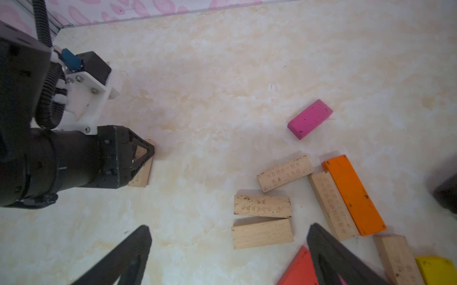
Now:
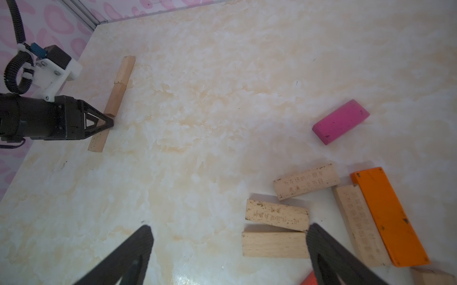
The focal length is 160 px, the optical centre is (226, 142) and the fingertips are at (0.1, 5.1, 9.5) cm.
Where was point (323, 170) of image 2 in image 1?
[299, 161]
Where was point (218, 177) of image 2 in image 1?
[204, 177]
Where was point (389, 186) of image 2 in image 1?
[352, 170]
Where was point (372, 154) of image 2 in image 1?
[337, 144]
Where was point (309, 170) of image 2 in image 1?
[287, 162]
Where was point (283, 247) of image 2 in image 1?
[271, 235]
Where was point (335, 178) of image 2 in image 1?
[310, 168]
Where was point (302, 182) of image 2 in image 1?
[282, 174]
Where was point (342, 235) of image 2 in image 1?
[319, 216]
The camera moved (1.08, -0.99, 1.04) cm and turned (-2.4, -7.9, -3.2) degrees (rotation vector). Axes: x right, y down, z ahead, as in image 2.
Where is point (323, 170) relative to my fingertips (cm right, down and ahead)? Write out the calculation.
Same point in image 1: (299, 161)
Lens distortion: small, but non-square pixels can throw off triangulation
Depth by eye ~ 19.9 cm
Right of the camera ~ 12.0 cm
Down from the camera ~ 3.2 cm
From the fingertips = (right, down, depth) - fingertips = (12.0, 3.2, 19.9) - (0.1, 5.1, 9.5) = (11.9, -1.9, 10.4) cm
Between the fingers? no
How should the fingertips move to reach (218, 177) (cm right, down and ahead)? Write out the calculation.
Same point in image 1: (204, 177)
Lens distortion: small
Without the rotation = (204, 177) rotated by (2.4, 7.9, 3.2) degrees = (225, 169)
Shift in y = 169 - 177 = -8 px, too small to triangulate
Depth by eye ~ 25.2 cm
Right of the camera ~ -1.3 cm
Down from the camera ~ 5.0 cm
From the fingertips = (right, down, depth) - fingertips = (-1.3, 5.0, 25.2) - (0.1, 5.1, 9.5) = (-1.4, -0.1, 15.7) cm
Between the fingers? no
